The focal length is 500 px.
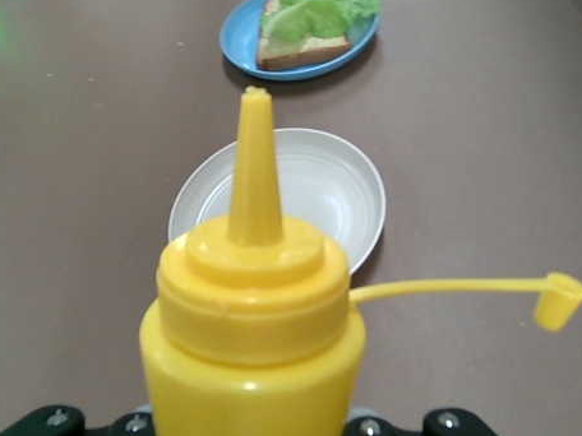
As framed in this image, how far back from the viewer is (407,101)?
0.53 metres

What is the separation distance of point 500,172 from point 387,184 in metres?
0.10

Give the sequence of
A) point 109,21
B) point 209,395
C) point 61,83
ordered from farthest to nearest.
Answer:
1. point 109,21
2. point 61,83
3. point 209,395

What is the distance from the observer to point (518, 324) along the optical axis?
0.37m

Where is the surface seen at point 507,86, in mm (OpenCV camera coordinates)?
(227, -139, 511)

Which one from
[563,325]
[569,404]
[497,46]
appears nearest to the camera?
[569,404]

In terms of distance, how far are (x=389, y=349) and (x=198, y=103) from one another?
0.37 meters

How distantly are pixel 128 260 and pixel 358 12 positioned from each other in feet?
1.25

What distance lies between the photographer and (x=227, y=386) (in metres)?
0.09

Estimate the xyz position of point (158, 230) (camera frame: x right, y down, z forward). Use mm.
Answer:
(-130, 12, 489)

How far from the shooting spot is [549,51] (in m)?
0.53

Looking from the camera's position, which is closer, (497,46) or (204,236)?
(204,236)

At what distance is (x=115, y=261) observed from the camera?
18.80 inches

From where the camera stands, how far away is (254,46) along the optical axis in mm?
613

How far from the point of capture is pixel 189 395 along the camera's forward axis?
0.299 ft

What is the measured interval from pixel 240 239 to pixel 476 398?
31.3 cm

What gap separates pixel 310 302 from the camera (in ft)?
0.29

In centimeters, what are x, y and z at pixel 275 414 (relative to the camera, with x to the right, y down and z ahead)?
(-0.3, 3.5, 8.9)

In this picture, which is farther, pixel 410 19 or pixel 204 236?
pixel 410 19

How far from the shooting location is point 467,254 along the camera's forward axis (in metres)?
0.41

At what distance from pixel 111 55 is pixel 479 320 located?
591 mm

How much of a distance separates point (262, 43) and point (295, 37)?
4.3 cm

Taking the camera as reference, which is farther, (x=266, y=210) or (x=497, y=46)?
(x=497, y=46)
